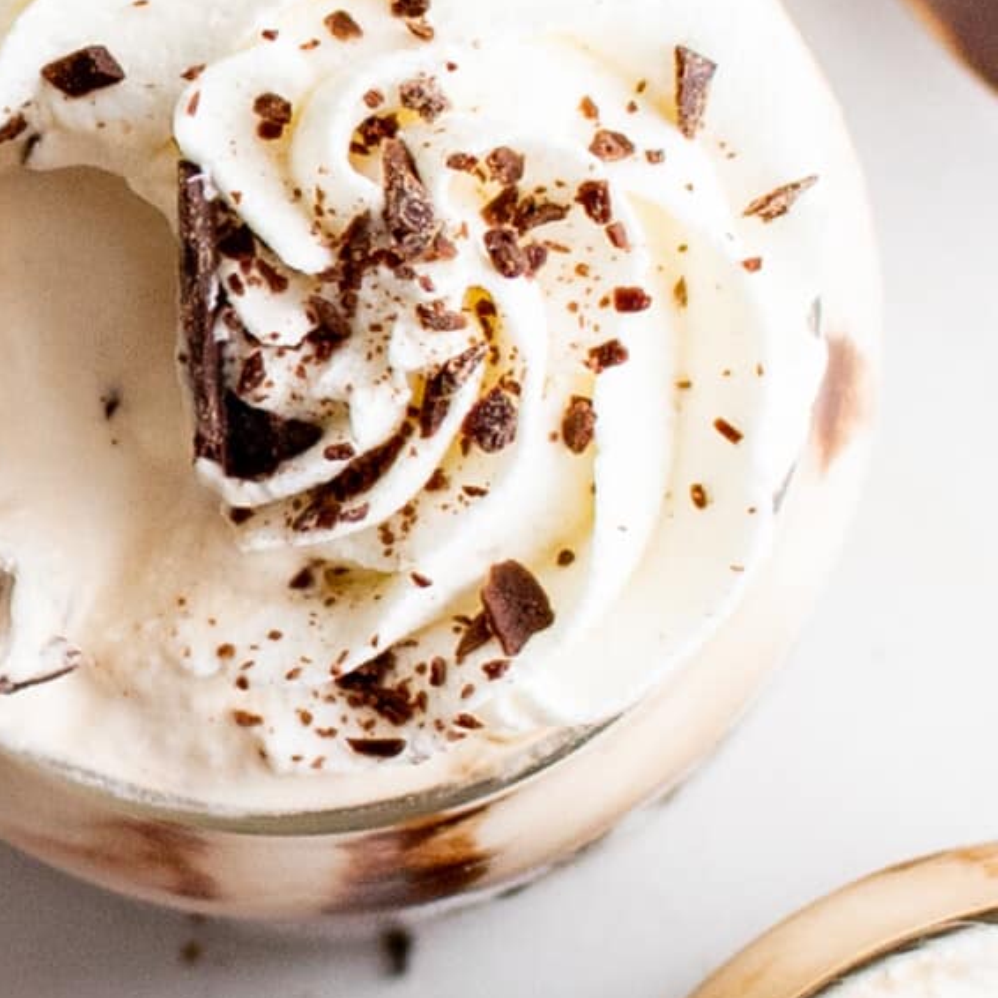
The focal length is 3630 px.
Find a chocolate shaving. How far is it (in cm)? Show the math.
Position in the image: (203, 364)
Edges: (182, 161), (254, 478)
Apparent span = sqrt((254 - 182)^2 + (478 - 161)^2) = 325 px
Real span ≈ 2.1 cm
Distance from the camera = focal length * real span / apparent span = 3630 * 2.1 / 325 = 23.5 cm
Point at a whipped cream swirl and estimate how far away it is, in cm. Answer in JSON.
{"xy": [341, 231], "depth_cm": 23.4}
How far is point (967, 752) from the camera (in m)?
0.31
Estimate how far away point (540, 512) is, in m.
0.24
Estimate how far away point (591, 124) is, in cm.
23.8
